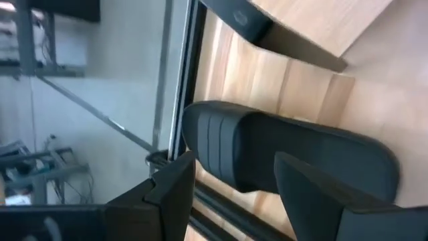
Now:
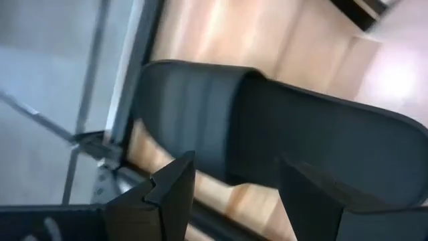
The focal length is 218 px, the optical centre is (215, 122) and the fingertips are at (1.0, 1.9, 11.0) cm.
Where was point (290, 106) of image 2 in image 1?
[284, 133]
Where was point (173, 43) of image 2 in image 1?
[206, 87]
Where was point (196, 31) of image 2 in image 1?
[219, 78]
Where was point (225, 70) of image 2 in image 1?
[232, 113]
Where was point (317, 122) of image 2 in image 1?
[304, 144]
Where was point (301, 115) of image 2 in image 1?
[293, 139]
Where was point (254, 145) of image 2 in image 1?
[261, 163]
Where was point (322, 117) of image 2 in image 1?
[307, 140]
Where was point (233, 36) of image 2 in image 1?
[245, 81]
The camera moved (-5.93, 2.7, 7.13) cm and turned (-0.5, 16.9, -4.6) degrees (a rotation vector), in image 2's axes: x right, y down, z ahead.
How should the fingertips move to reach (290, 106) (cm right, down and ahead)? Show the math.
In image 1: (284, 133)
Lens distortion: small
Corrected for the turn = (284, 133) rotated by (0.5, -16.9, 4.6) degrees = (217, 133)
Parallax in x = 217 - 290 = -73 px
Pixels from centre = 217 - 215 = 2 px
Depth = (focal length · move right - pixels from centre · move ahead) / parallax = (218 · (-5.93) - 2 · 7.13) / (-73) = (-1292.74 - 14.26) / (-73) = -1307 / (-73) = 17.9 cm
Right of the camera = (x - centre x) · depth / focal length = (290 - 215) · 17.9 / 218 = 6.2 cm
Down from the camera = (y - centre y) · depth / focal length = (106 - 122) · 17.9 / 218 = -1.3 cm
From the fingertips = (right, down, depth) - fingertips = (6.2, -1.3, 17.9) - (1.0, 1.9, 11.0) = (5.2, -3.2, 6.9) cm
Between the fingers? no
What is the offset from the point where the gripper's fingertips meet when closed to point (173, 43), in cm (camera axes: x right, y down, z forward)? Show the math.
In image 1: (206, 87)
Lens distortion: small
Corrected for the turn = (206, 87) rotated by (0.5, -16.9, 4.6) degrees = (142, 80)
Parallax in y = 80 - 43 = 37 px
Pixels from centre = 80 - 122 = -42 px
Depth = (focal length · move down - pixels from centre · move ahead) / parallax = (218 · 2.7 - (-42) · 7.13) / 37 = (588.6 - (-299.46)) / 37 = 888.06 / 37 = 24.0 cm
Right of the camera = (x - centre x) · depth / focal length = (173 - 215) · 24.0 / 218 = -4.6 cm
Down from the camera = (y - centre y) · depth / focal length = (43 - 122) · 24.0 / 218 = -8.7 cm
From the fingertips = (right, down, depth) - fingertips = (-4.6, -8.7, 24.0) - (1.0, 1.9, 11.0) = (-5.6, -10.6, 13.0) cm
Between the fingers? no
